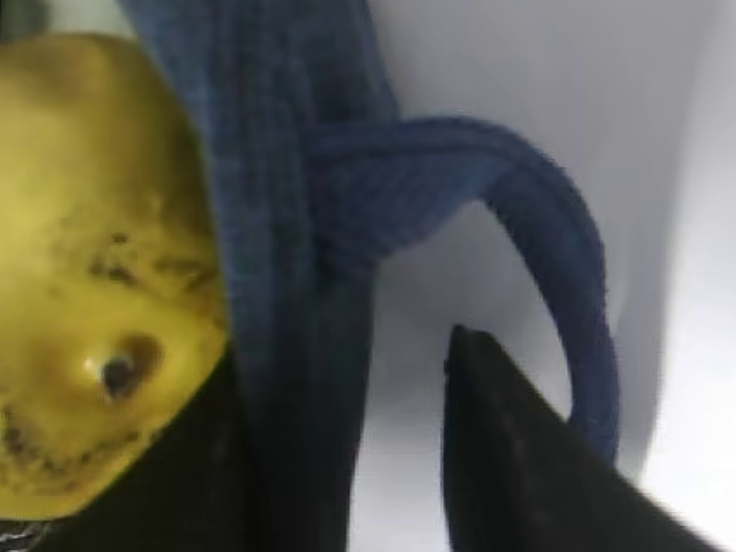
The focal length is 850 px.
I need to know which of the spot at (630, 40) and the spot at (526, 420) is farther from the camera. the spot at (630, 40)
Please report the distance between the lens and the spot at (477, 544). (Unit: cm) 9.8 cm
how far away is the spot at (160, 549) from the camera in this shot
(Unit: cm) 7.2 cm
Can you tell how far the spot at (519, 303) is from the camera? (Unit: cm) 21.4 cm
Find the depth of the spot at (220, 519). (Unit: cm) 8.2 cm
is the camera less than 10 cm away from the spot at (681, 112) no
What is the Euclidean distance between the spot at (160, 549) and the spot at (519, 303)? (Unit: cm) 15.3 cm
